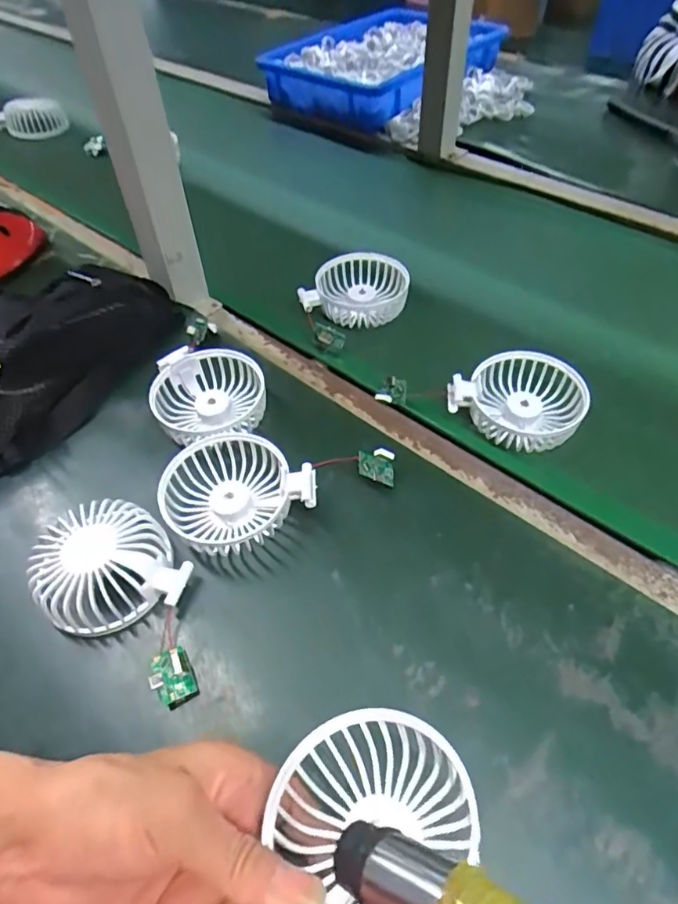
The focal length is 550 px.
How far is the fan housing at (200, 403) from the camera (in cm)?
45.8
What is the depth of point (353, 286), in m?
0.54
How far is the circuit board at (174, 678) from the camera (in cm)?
33.0
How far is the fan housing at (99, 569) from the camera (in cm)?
36.5
